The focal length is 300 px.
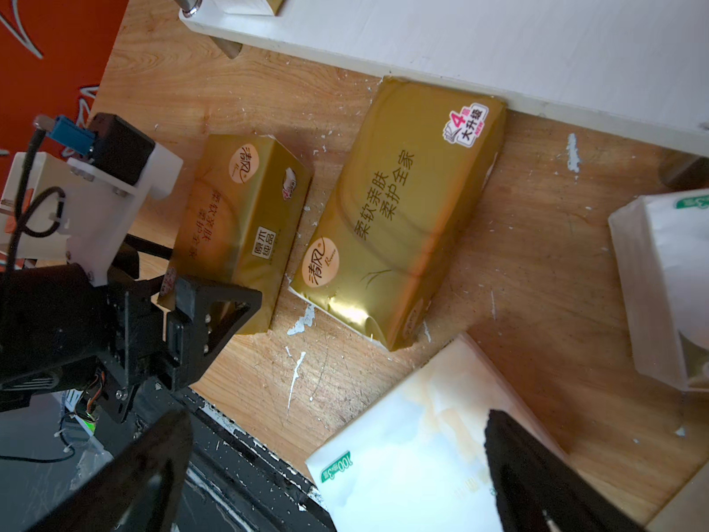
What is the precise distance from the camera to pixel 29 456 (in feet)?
1.357

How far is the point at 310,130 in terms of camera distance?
1.038ft

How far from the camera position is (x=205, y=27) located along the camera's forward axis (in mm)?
320

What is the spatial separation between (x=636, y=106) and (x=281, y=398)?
0.308m

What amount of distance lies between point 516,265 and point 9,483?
0.724 meters

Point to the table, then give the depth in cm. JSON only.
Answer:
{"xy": [547, 285], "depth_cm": 21.2}

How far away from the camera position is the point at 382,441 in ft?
0.599

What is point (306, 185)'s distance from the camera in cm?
29.2

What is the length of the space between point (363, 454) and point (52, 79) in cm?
76.2

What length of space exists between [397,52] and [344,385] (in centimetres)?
24.6

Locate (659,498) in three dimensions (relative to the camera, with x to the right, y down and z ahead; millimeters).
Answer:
(170, 121, 177)

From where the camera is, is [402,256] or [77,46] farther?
[77,46]

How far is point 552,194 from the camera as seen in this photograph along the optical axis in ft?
0.723

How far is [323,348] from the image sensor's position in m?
0.269

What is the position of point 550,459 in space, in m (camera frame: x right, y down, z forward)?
(0.048, 0.044, 0.076)

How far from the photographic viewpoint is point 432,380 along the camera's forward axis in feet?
0.589

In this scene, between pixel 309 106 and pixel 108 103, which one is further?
pixel 108 103

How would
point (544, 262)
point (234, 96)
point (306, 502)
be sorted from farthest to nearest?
point (234, 96) > point (306, 502) > point (544, 262)

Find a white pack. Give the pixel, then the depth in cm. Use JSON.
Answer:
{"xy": [408, 437], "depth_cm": 17.7}
